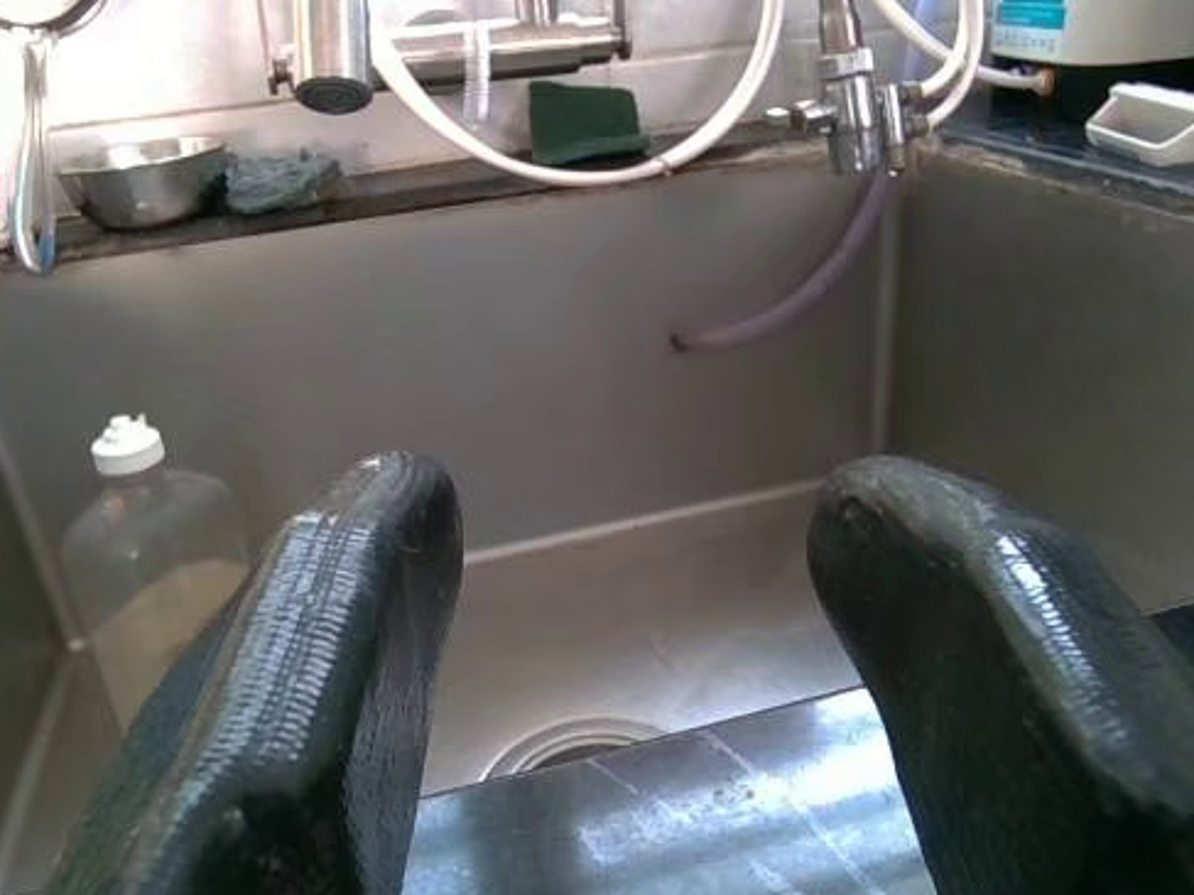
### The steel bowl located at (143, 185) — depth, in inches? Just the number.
18.6

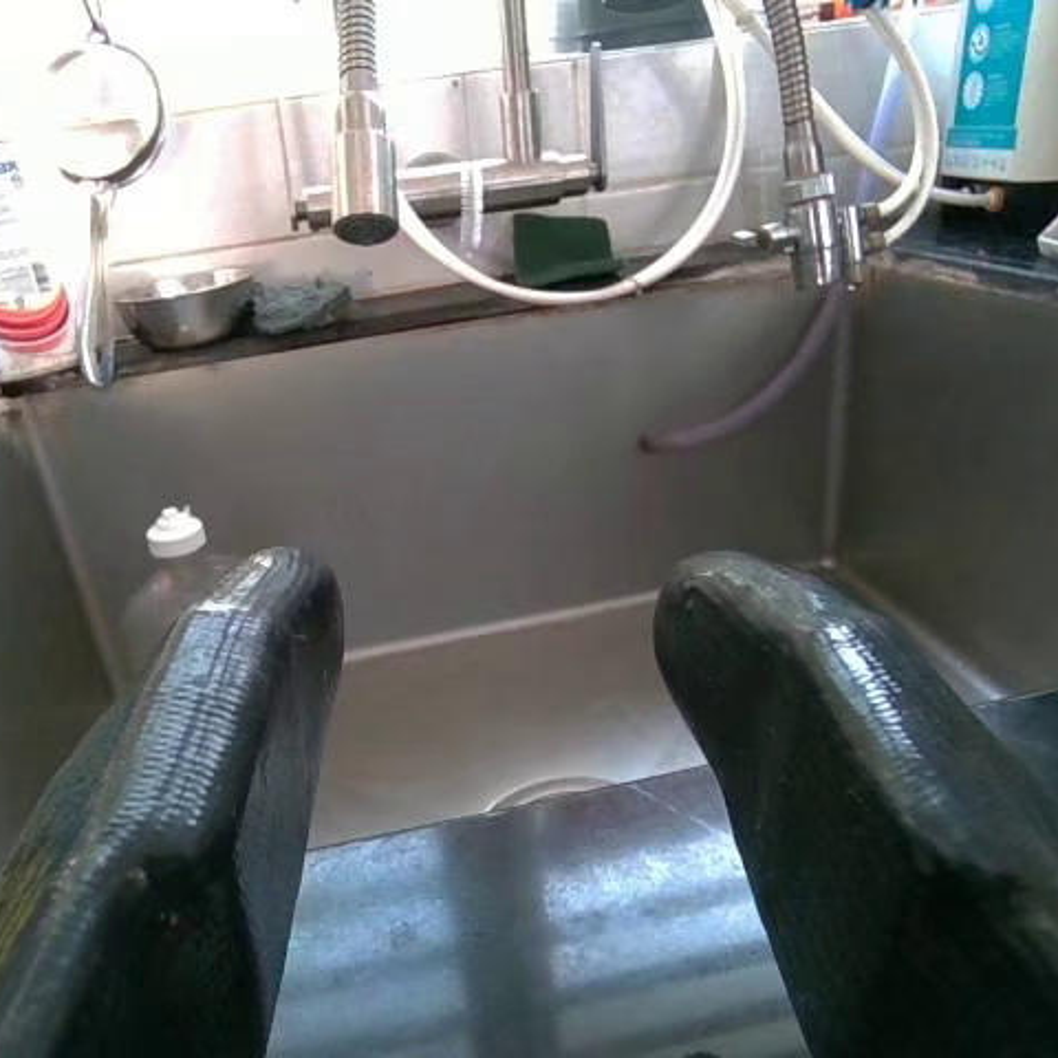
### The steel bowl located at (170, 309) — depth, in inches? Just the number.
19.7

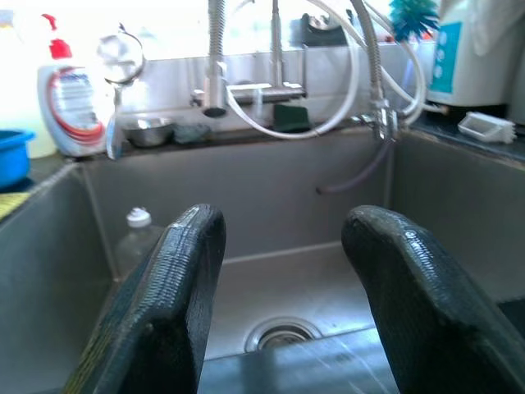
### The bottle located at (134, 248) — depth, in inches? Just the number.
17.5

